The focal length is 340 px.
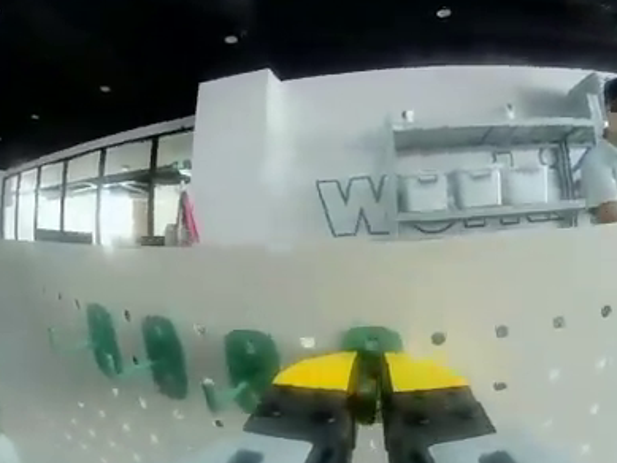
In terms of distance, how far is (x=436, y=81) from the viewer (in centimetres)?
245.3

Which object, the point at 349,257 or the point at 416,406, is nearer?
the point at 416,406

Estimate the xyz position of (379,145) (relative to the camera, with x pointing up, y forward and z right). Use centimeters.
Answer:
(69.2, 258.7, 56.6)

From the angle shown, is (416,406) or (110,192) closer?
(416,406)

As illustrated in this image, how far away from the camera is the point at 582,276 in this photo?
0.101m

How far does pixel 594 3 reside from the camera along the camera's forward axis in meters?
1.334

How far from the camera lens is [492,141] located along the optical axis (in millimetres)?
2167

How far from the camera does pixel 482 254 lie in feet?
0.372

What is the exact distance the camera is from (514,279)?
11.0cm

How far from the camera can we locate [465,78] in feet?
7.804

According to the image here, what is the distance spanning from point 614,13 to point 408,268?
9.912ft

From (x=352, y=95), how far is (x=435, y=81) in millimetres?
719

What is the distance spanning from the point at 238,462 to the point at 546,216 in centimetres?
274.1

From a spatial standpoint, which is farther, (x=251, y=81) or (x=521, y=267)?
(x=251, y=81)

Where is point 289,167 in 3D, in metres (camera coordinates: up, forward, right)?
(0.535, 2.794, -0.165)

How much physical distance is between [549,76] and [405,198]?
1896 mm

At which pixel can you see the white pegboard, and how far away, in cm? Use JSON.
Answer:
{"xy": [581, 360], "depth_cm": 10.0}

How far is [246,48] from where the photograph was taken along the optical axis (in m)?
2.448
